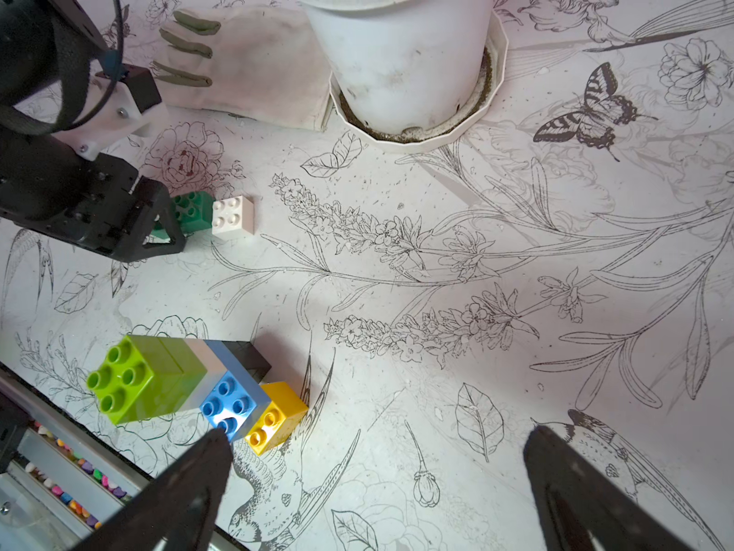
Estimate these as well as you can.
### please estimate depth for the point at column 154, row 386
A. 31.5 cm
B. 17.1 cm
B

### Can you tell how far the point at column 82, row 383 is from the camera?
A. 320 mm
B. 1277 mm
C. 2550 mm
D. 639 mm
A

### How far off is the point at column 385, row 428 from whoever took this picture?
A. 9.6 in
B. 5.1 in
A

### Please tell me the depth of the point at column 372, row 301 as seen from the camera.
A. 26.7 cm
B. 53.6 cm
A

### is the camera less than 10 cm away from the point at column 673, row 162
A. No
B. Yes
A

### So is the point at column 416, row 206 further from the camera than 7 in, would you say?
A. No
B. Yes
B

